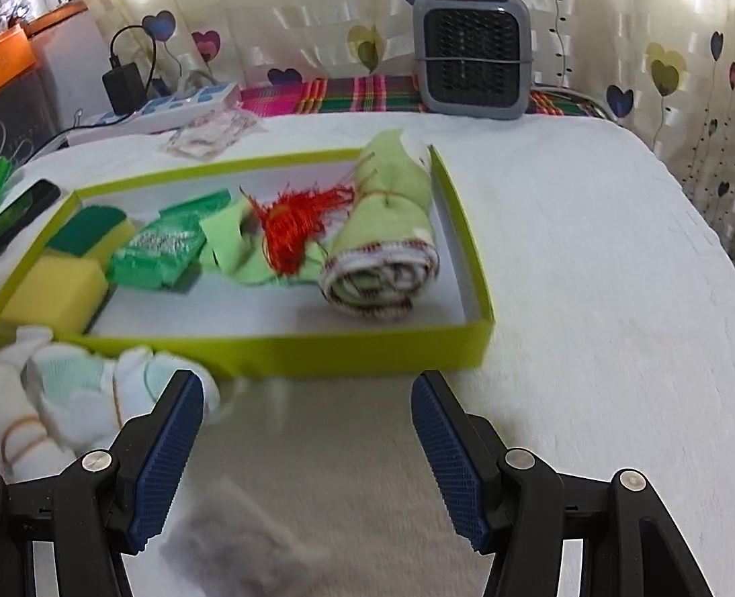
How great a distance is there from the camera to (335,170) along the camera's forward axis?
265mm

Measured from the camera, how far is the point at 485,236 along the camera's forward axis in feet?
0.812

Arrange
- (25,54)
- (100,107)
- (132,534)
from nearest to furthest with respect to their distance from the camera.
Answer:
(132,534) < (25,54) < (100,107)

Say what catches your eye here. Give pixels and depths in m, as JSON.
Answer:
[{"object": "blurred grey packet", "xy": [246, 555], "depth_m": 0.130}, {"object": "green tea packet", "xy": [166, 252], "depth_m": 0.219}, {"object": "lime-green box", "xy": [279, 350], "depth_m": 0.165}, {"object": "rolled green towel", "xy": [384, 252], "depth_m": 0.173}, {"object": "grey heater", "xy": [471, 54], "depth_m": 0.339}, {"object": "yellow sponge", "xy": [58, 289], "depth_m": 0.185}]

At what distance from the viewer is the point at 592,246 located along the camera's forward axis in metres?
0.237

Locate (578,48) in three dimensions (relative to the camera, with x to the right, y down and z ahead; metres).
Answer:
(0.297, -0.320, 0.426)

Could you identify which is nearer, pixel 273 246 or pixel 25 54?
pixel 273 246

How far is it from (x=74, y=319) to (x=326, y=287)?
5.55 inches

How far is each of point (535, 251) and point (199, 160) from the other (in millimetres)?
288

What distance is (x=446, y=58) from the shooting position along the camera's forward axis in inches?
13.65

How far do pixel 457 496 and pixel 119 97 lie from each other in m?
0.575

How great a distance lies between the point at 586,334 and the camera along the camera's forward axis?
193mm

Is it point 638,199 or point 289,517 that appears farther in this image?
point 638,199

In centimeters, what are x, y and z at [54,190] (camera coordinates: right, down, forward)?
(-29.5, -10.2, 30.2)

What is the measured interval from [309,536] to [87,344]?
13.0 centimetres

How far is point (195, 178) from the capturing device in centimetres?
26.4

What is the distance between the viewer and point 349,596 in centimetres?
12.0

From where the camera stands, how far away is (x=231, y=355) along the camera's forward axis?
6.55 inches
